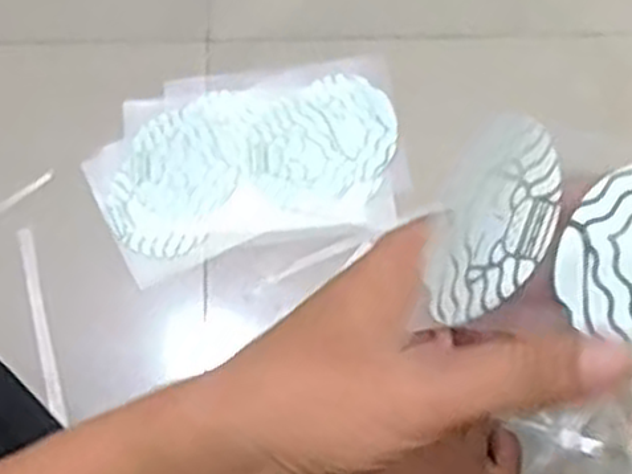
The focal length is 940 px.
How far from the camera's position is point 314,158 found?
0.58 meters

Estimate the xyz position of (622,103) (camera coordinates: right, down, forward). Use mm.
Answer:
(174, -76, 551)

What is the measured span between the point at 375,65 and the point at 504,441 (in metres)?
0.24

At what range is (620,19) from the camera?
60.5 centimetres

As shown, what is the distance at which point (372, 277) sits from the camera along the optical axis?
0.31 m

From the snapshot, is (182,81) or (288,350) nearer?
(288,350)

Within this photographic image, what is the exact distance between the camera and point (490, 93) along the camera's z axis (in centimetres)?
56.2

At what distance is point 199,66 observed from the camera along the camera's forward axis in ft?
1.96

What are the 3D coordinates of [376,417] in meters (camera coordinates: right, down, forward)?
(0.018, 0.055, 0.291)

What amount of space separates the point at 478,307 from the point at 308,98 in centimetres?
30.5

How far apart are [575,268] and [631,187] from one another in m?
0.03

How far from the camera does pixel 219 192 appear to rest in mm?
577

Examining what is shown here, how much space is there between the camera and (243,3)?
607 millimetres

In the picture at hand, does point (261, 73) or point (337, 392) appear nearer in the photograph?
point (337, 392)

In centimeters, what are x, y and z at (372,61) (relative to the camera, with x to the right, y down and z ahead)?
(3.5, -11.0, 59.6)

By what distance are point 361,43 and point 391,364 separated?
0.35 metres

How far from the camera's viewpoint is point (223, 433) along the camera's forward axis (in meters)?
0.30

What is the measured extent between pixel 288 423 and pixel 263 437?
10mm

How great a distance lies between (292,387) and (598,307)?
4.39 inches

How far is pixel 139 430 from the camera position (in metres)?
0.31
